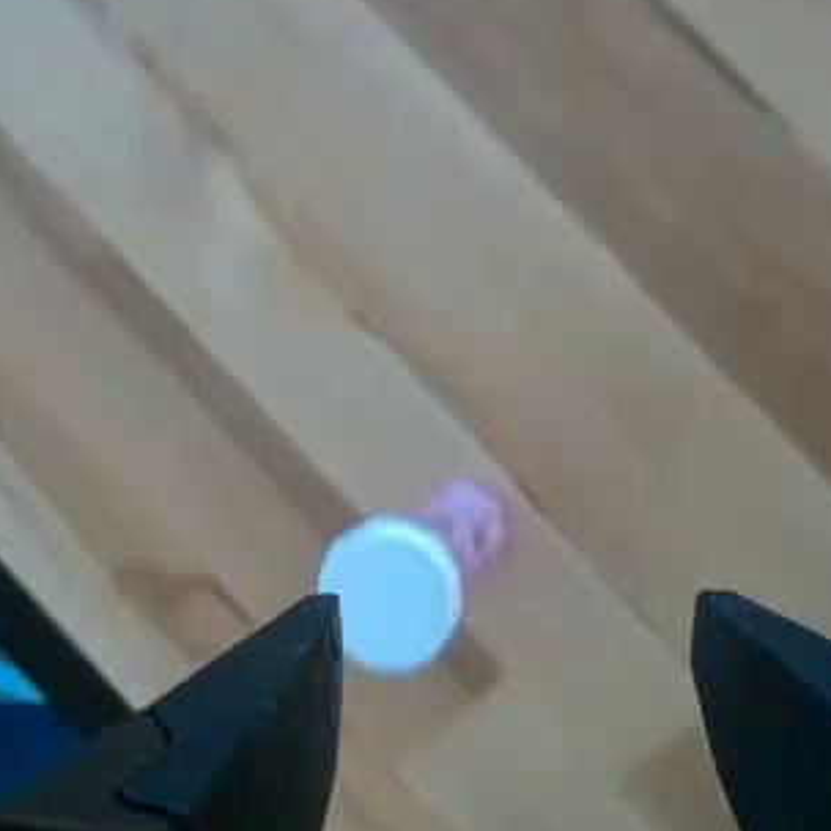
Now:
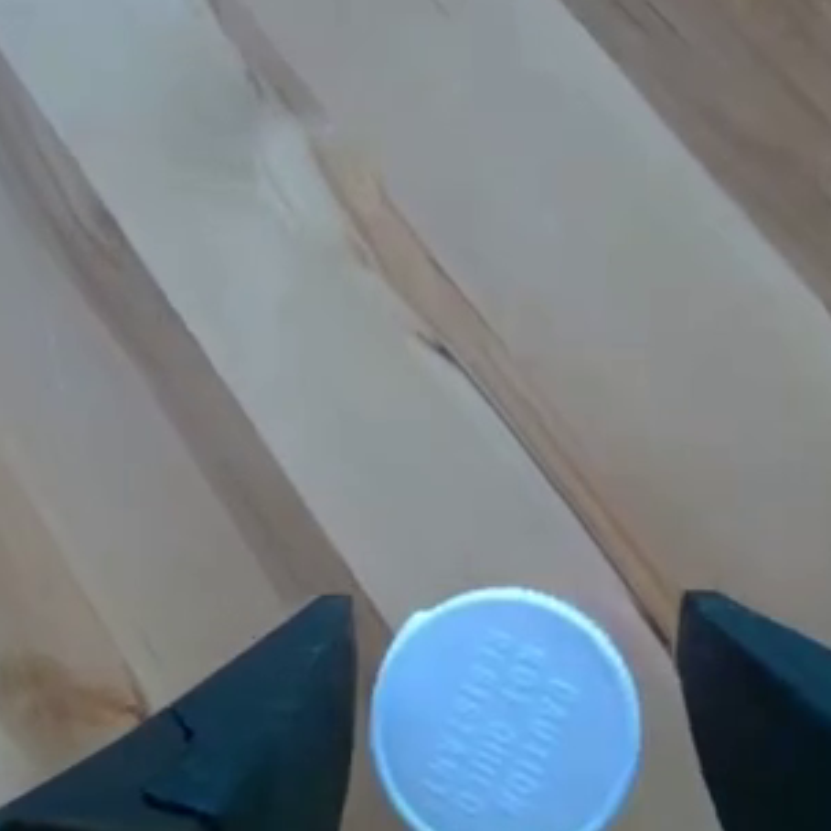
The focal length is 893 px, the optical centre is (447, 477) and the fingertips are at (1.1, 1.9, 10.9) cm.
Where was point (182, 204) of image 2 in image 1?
[168, 238]
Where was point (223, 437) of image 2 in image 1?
[232, 406]
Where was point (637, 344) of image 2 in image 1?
[490, 301]
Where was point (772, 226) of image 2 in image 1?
[570, 200]
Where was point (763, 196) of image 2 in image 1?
[562, 177]
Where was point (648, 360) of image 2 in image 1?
[499, 312]
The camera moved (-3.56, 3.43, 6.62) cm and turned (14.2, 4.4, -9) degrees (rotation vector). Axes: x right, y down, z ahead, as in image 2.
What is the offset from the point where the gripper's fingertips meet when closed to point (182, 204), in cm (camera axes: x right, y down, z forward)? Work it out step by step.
Match in image 1: (168, 238)
Lens distortion: small
Without the rotation = (168, 238) rotated by (-14.2, -4.4, 9) degrees = (127, 416)
Disparity in y = 416 - 204 = 212 px
Pixels from centre = 416 - 477 = -61 px
Depth = (focal length * move down - pixels from centre * move ahead) / disparity = (893 * 3.43 - (-61) * 6.62) / 212 = (3062.99 - (-403.82)) / 212 = 3466.81 / 212 = 16.4 cm
Right of the camera = (x - centre x) * depth / focal length = (182 - 447) * 16.4 / 893 = -4.9 cm
Down from the camera = (y - centre y) * depth / focal length = (204 - 477) * 16.4 / 893 = -5.0 cm
From the fingertips = (right, down, depth) - fingertips = (-4.9, -5.0, 16.4) - (1.1, 1.9, 10.9) = (-6.0, -6.9, 5.5) cm
Between the fingers? no
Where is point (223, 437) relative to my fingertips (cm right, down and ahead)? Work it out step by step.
Match in image 1: (232, 406)
Lens distortion: small
Without the rotation = (232, 406) rotated by (-14.2, -4.4, 9) degrees = (153, 589)
Disparity in y = 589 - 437 = 152 px
Pixels from centre = 589 - 477 = 112 px
Depth = (focal length * move down - pixels from centre * move ahead) / disparity = (893 * 3.43 - 112 * 6.62) / 152 = (3062.99 - 741.44) / 152 = 2321.55 / 152 = 15.3 cm
Right of the camera = (x - centre x) * depth / focal length = (223 - 447) * 15.3 / 893 = -3.8 cm
Down from the camera = (y - centre y) * depth / focal length = (437 - 477) * 15.3 / 893 = -0.7 cm
From the fingertips = (right, down, depth) - fingertips = (-3.8, -0.7, 15.3) - (1.1, 1.9, 10.9) = (-4.9, -2.6, 4.4) cm
Between the fingers? no
